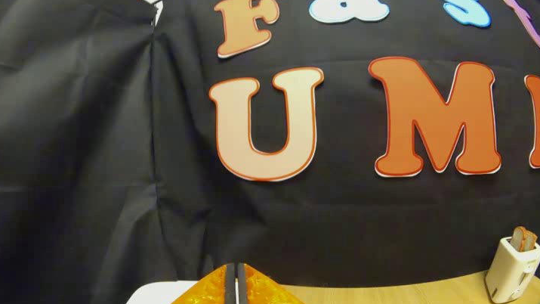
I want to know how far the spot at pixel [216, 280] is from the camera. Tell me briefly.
Relative to the camera, the spot at pixel [216, 280] sits at a depth of 11.9 centimetres.
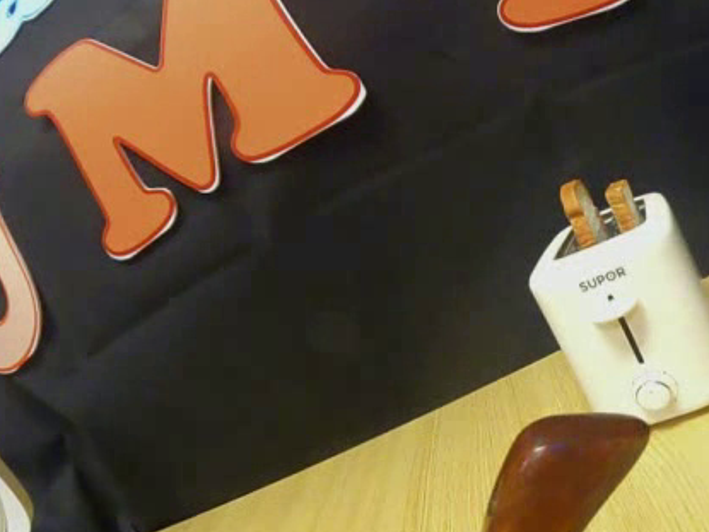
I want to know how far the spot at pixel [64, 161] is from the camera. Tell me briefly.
Relative to the camera, the spot at pixel [64, 161] sits at a depth of 58.2 centimetres.
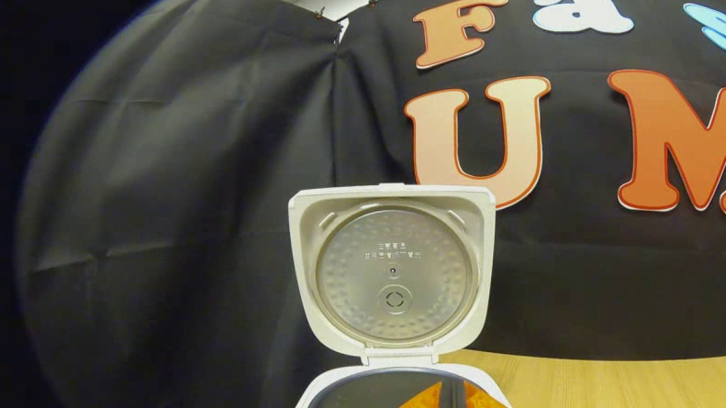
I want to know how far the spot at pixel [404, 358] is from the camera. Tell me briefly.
Relative to the camera, the spot at pixel [404, 358] sits at a depth of 36.3 centimetres.
